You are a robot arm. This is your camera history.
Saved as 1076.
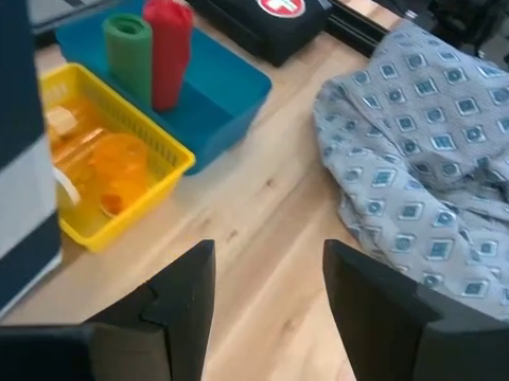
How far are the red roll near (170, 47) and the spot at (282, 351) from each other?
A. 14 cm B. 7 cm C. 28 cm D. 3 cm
C

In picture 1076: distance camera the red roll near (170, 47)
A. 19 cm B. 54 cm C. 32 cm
C

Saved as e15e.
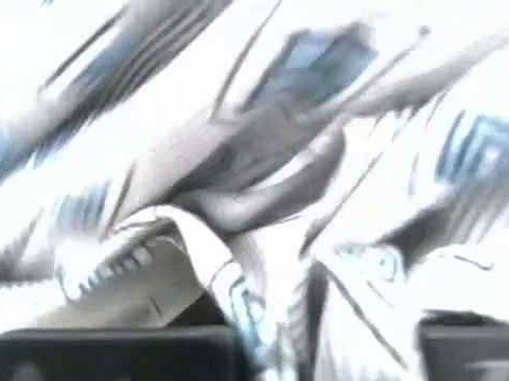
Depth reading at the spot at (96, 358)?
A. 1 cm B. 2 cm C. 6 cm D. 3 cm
D

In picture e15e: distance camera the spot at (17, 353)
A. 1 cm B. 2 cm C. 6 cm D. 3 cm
D

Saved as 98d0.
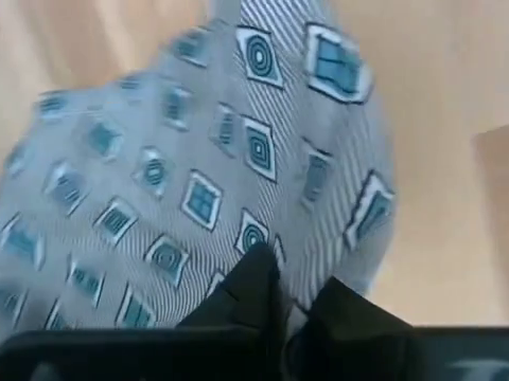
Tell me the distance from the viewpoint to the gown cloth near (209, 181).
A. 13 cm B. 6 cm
A

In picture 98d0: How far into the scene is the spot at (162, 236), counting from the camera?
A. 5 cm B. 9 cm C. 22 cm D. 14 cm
D

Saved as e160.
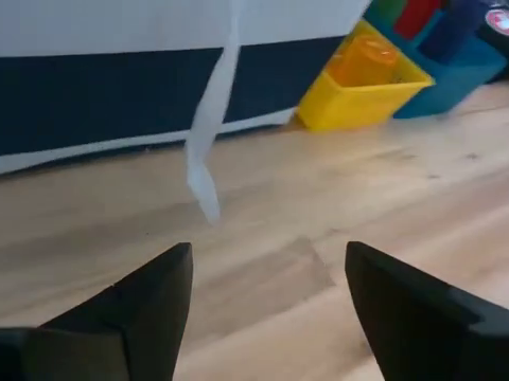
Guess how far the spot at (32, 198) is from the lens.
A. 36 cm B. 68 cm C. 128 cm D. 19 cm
D

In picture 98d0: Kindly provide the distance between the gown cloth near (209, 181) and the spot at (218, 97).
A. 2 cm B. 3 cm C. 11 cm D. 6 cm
B

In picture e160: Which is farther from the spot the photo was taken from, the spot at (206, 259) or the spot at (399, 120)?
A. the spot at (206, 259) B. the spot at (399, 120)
B

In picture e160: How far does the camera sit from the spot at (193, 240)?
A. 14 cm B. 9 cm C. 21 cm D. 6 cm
C

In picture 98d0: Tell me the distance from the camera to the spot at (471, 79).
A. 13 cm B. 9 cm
A

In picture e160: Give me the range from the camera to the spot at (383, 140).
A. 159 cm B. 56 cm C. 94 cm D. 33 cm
D

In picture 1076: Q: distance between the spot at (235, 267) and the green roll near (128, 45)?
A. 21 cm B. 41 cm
A

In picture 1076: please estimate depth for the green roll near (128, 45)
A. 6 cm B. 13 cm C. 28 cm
C

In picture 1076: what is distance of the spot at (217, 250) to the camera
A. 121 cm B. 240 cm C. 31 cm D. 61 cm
C

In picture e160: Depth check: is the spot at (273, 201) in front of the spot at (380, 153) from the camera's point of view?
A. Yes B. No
A

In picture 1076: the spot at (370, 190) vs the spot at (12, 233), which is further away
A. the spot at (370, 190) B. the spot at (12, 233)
A

